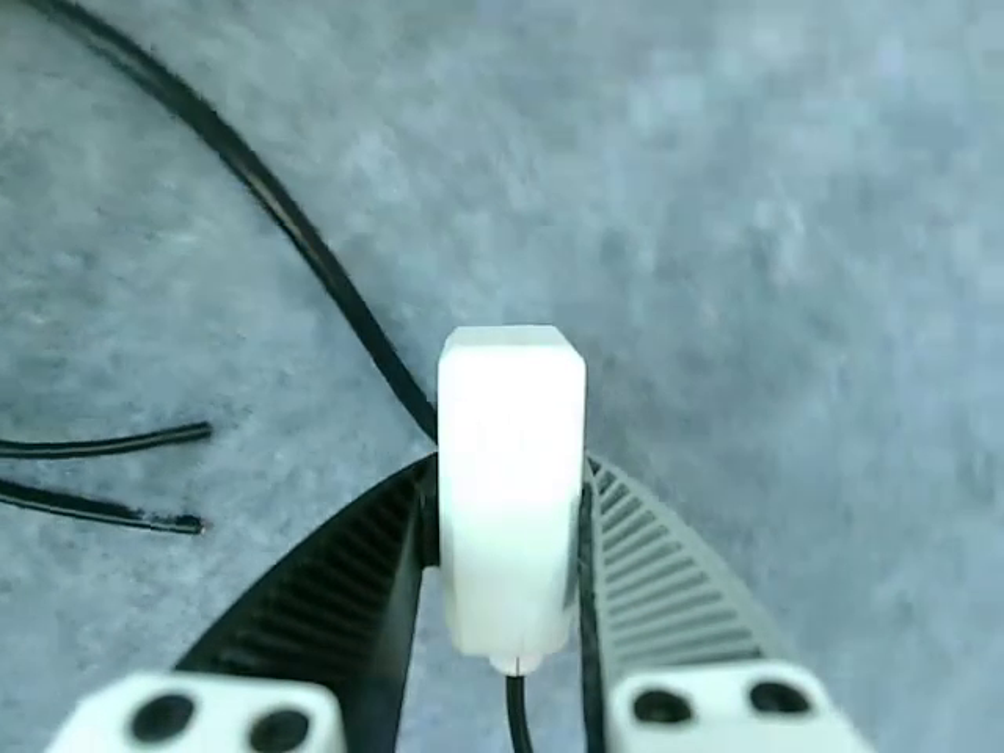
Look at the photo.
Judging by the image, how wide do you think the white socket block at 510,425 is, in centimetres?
Approximately 2.1 centimetres.
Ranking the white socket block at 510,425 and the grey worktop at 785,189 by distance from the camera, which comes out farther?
The grey worktop, by depth.
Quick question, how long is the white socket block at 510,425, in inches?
My estimate is 2.3 inches.
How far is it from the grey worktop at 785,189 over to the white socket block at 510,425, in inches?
About 2.6 inches, straight-line.
